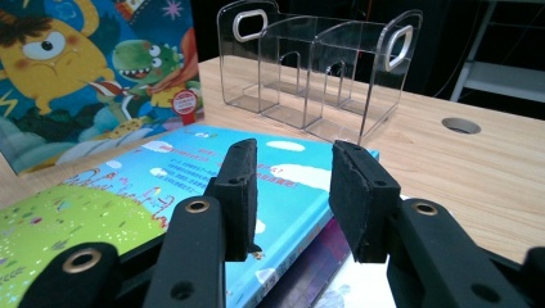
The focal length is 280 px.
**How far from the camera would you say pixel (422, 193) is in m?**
0.283

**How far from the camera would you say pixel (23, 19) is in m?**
0.253

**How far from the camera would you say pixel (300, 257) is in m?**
0.169

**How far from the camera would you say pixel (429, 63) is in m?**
1.450

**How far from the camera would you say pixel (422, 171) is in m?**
0.312

